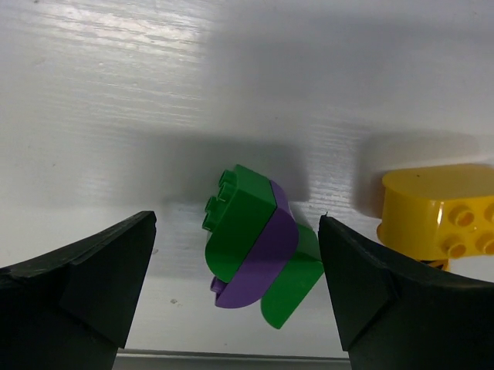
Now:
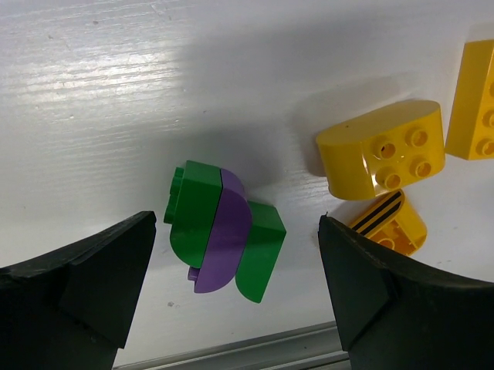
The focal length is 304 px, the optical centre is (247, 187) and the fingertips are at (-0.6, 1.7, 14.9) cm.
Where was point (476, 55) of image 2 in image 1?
out of view
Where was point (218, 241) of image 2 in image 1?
[256, 260]
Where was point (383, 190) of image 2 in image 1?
[442, 256]
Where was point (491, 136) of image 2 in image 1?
out of view
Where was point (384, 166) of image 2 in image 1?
[453, 232]
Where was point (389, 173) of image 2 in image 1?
[457, 242]
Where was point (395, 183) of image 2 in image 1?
[458, 253]
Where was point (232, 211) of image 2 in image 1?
[279, 232]
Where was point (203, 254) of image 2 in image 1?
[236, 270]
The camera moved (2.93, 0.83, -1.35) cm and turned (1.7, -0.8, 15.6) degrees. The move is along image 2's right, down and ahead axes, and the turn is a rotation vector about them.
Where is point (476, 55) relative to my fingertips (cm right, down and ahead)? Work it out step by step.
Match in image 1: out of view, so can't triangulate
Estimated depth ≈ 16.1 cm
Right of the camera ≈ 12.3 cm
Down from the camera ≈ -7.1 cm
From the fingertips = (right, down, depth) − fingertips = (12.3, -7.1, 16.1) − (-0.6, 1.7, 14.9) = (12.9, -8.8, 1.2) cm
Would closing now pinch that exact spot? no
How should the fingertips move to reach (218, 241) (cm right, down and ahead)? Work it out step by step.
Match in image 1: (256, 260)
Lens distortion: small
Corrected for the turn = (256, 260) rotated by (-1.7, 0.8, -15.6) degrees = (281, 264)
Disparity in x = 281 − 218 = 63 px
Pixels from centre = 281 − 247 = 34 px
Depth = (focal length × move right − pixels from centre × move ahead) ÷ disparity = (304 × 2.93 − 34 × (-1.35)) ÷ 63 = (890.72 − (-45.9)) ÷ 63 = 936.62 ÷ 63 = 14.9 cm
Right of the camera = (x − centre x) × depth ÷ focal length = (218 − 247) × 14.9 ÷ 304 = -1.4 cm
Down from the camera = (y − centre y) × depth ÷ focal length = (241 − 187) × 14.9 ÷ 304 = 2.6 cm
From the fingertips = (right, down, depth) − fingertips = (-1.4, 2.6, 14.9) − (-0.6, 1.7, 14.9) = (-0.8, 0.9, 0.0) cm
Would closing now pinch that exact spot? yes
